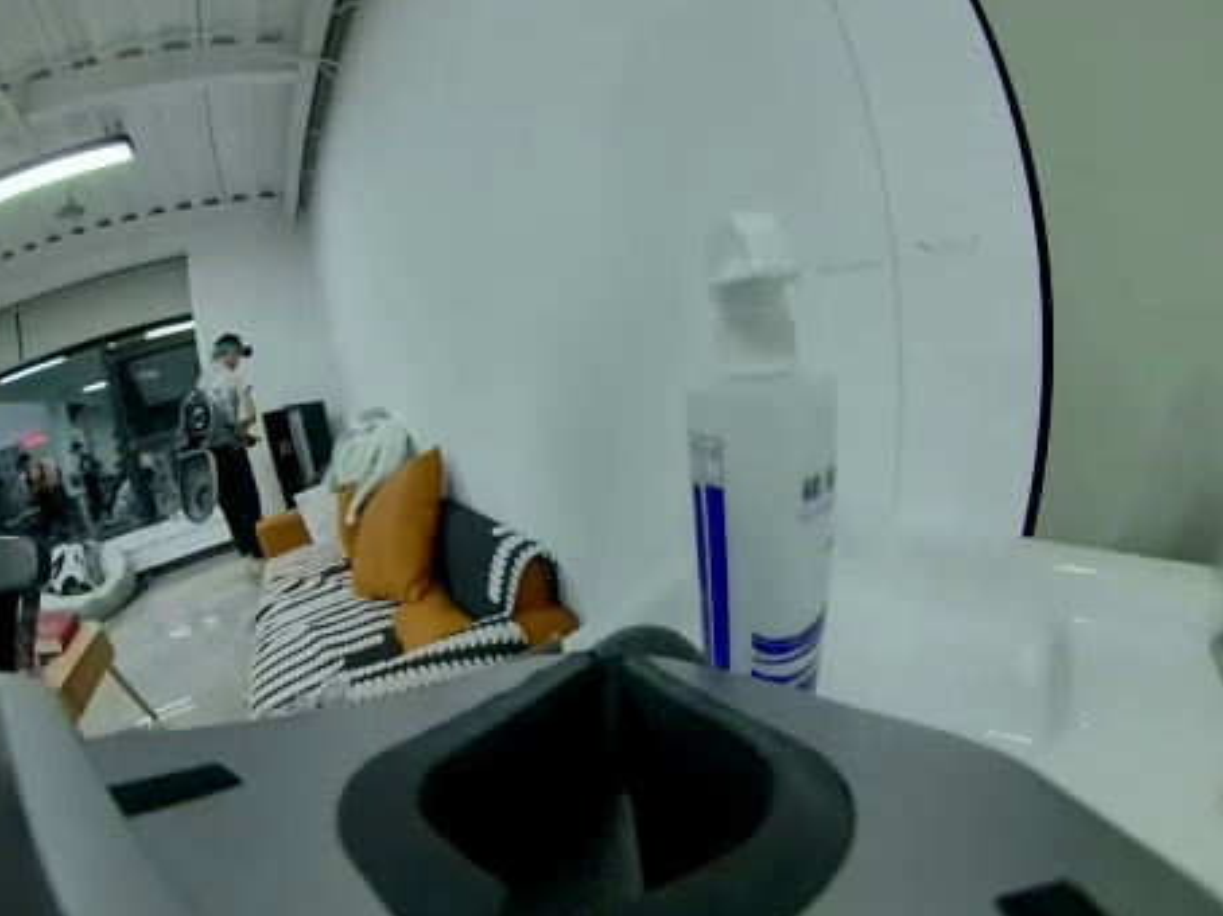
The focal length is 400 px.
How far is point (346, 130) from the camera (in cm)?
123.3
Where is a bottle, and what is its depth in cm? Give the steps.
Location: (758, 515)
Edge pixels: (688, 451), (836, 451)
Size in pixels = 836 − 688 = 148 px
Actual size ≈ 5.2 cm
Distance = focal length × actual size / size in pixels = 400 × 5.2 / 148 = 14.1 cm
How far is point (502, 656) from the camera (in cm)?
59.2
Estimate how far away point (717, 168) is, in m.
0.294
